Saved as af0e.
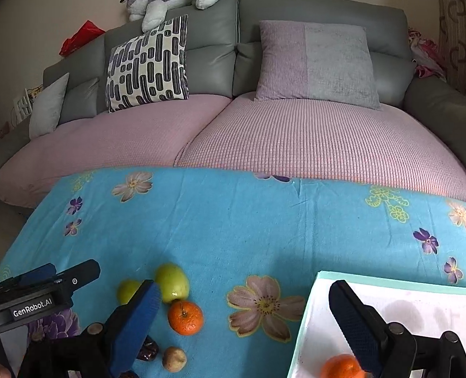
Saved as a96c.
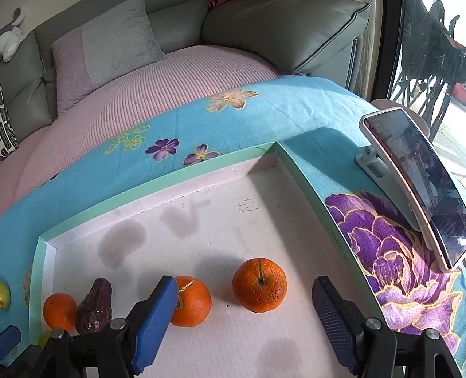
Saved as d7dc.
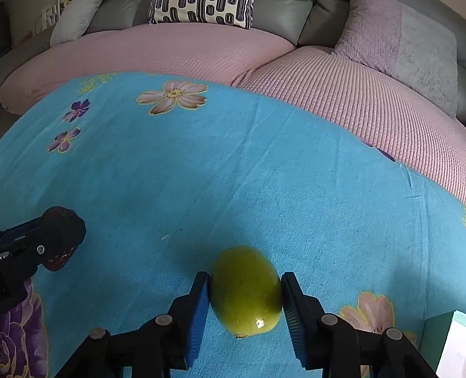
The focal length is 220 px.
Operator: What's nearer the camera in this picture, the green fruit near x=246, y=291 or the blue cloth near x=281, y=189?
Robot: The closer one is the green fruit.
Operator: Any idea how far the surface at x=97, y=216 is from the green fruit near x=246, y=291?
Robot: 12.3 centimeters
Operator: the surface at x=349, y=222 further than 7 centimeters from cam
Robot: Yes.
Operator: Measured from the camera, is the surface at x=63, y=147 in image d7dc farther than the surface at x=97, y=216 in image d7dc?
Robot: Yes.
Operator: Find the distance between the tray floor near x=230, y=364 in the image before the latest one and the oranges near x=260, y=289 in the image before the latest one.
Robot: I'd say 6.0 centimeters.
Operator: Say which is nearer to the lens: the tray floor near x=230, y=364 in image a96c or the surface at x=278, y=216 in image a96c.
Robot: Looks like the tray floor near x=230, y=364 in image a96c.
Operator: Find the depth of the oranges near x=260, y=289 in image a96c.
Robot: I'd estimate 12.2 centimeters.
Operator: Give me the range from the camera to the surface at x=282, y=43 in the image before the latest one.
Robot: It's 40.8 centimeters away.
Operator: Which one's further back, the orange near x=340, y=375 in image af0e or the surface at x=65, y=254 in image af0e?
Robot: The surface at x=65, y=254 in image af0e sits farther back.
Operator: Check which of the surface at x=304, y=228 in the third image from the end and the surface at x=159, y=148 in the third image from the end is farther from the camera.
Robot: The surface at x=159, y=148 in the third image from the end is further away.
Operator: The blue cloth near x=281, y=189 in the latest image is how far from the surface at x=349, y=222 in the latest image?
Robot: It comes to 5.9 centimeters.
